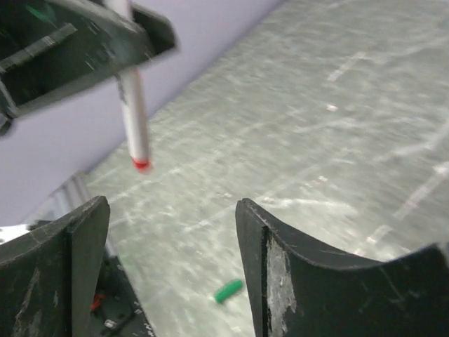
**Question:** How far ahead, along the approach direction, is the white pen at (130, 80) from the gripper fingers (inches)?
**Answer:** Approximately 1.4 in.

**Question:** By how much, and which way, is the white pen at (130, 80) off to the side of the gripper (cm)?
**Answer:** Roughly 1.9 cm left.

